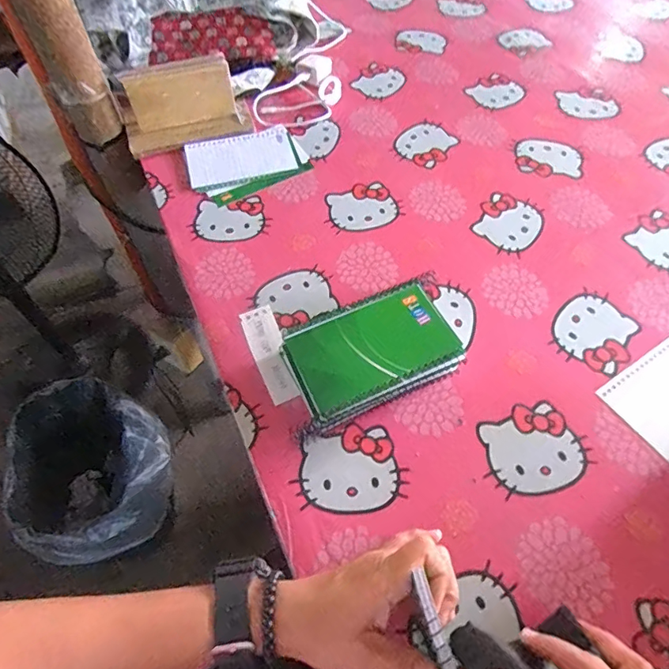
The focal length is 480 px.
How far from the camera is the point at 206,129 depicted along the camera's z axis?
62.2 cm

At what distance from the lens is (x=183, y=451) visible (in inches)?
49.40

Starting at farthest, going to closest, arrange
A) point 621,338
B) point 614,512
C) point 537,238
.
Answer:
point 537,238
point 621,338
point 614,512

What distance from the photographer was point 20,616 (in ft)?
0.96

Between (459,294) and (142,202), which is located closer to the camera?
(459,294)

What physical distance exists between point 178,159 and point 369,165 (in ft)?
0.78

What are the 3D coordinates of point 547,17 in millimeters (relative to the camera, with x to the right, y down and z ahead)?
(353, -523, 790)

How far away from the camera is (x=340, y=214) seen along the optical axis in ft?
1.79

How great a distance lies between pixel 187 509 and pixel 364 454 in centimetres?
90.7

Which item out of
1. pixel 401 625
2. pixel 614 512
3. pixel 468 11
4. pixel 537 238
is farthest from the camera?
pixel 468 11

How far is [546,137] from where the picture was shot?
61.5 centimetres

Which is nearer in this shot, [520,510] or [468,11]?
[520,510]

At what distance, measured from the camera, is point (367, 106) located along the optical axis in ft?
2.17

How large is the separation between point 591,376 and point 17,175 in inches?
34.12

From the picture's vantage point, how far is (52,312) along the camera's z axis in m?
1.58

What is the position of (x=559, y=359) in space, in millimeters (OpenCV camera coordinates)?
(209, 23, 440)

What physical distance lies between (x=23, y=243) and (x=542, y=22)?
0.99 meters

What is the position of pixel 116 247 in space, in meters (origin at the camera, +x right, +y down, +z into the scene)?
(-0.639, -0.254, 1.402)

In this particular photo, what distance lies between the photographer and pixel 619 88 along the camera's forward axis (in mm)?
668

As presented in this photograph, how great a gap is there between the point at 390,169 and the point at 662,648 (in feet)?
1.70

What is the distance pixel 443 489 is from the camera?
1.247 feet

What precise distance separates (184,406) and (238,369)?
36.88 inches

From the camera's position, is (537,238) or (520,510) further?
(537,238)
